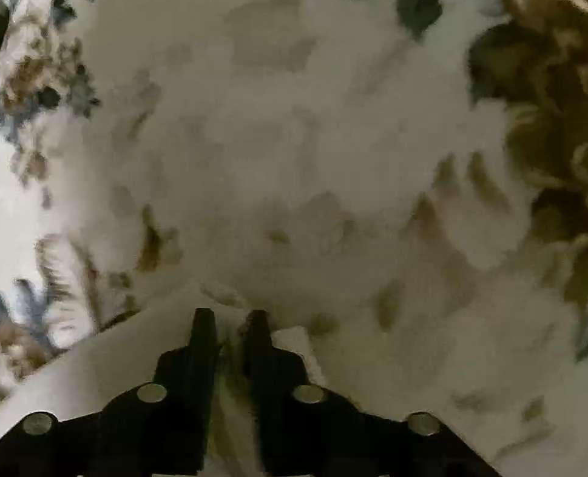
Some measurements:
Subtracting the depth of the point at x=536, y=123 from that of the point at x=263, y=190 gives 4.1 cm.
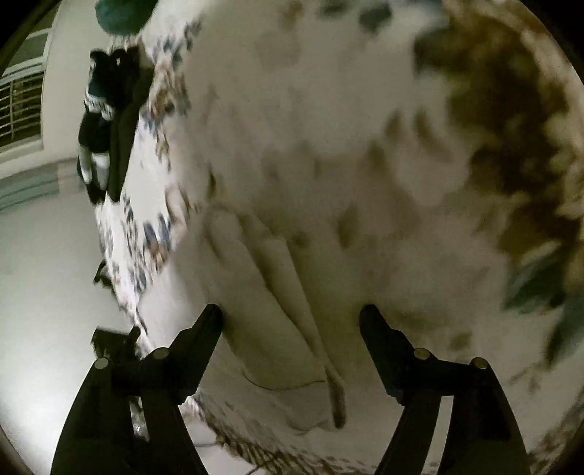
Subtracting the depth of the point at x=239, y=153 from that of the point at x=161, y=73 gives 6.0 cm.
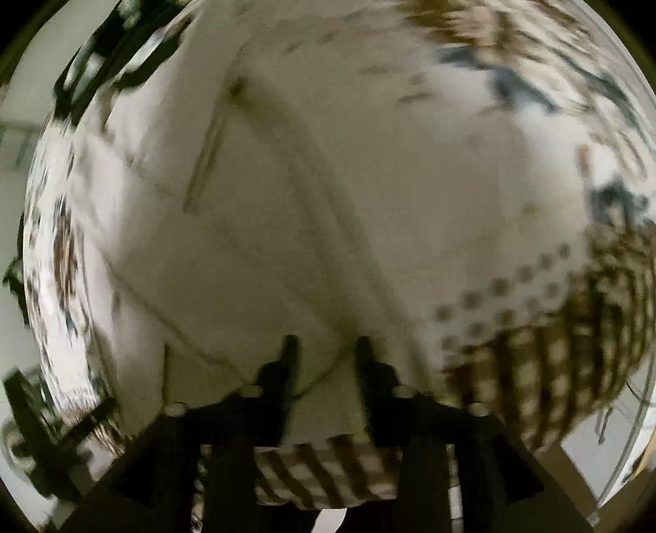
Subtracting the depth of the point at x=173, y=435 from that of the point at x=344, y=379 gives 6.0 cm.
